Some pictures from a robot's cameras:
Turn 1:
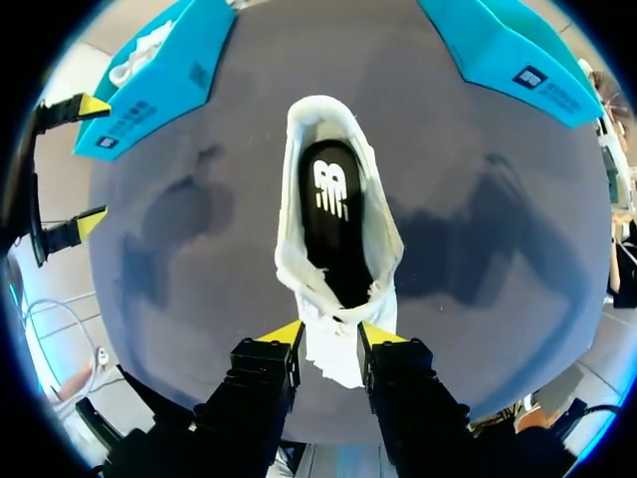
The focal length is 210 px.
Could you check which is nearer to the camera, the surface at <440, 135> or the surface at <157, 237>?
surface at <440, 135>
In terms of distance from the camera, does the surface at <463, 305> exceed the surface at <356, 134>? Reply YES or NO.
YES
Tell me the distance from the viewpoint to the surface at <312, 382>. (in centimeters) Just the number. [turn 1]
26.3
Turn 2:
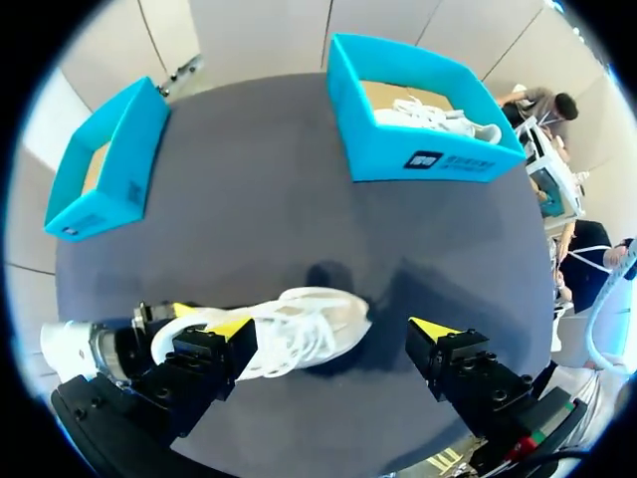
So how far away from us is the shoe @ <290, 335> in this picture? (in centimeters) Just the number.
20.4
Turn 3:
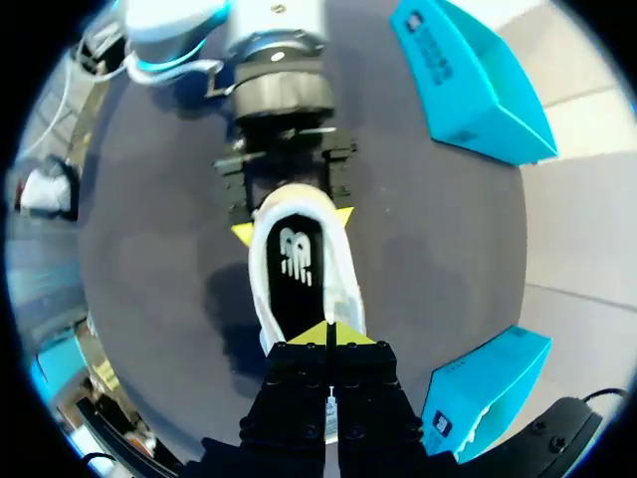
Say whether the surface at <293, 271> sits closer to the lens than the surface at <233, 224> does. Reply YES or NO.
NO
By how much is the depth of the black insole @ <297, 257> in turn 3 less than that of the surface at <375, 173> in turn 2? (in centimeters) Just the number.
11.6
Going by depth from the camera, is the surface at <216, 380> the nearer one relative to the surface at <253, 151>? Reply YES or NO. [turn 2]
YES
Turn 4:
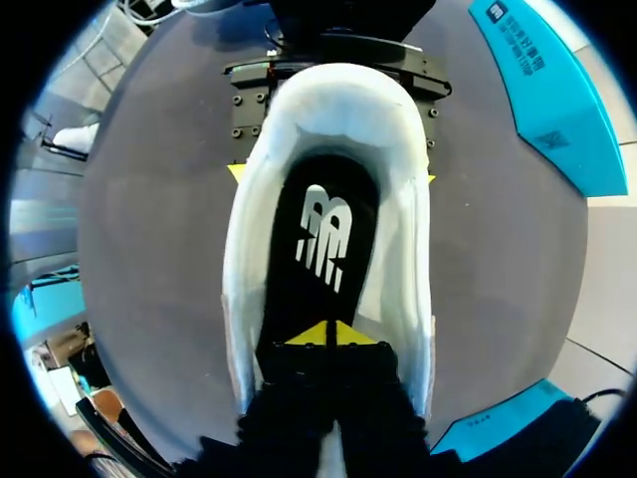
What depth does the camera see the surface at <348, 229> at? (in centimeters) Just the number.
11.9
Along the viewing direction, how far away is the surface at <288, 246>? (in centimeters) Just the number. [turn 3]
20.2
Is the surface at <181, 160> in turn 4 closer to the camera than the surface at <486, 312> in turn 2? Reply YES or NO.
YES
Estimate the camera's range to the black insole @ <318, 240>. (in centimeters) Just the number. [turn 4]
11.9
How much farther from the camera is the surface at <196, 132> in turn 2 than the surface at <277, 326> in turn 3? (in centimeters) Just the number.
17.5
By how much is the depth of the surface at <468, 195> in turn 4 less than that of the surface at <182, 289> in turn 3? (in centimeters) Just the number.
5.5
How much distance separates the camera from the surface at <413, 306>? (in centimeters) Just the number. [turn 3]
28.6
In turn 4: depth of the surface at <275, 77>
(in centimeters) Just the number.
9.1
